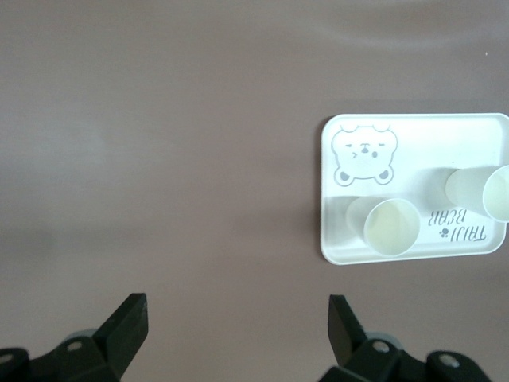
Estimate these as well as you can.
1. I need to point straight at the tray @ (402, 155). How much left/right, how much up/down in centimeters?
22.8 cm right and 9.4 cm up to line up with the tray.
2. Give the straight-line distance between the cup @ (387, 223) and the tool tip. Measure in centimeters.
32.9 cm away.
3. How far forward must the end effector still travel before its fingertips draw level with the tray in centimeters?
Around 30.8 cm to go.
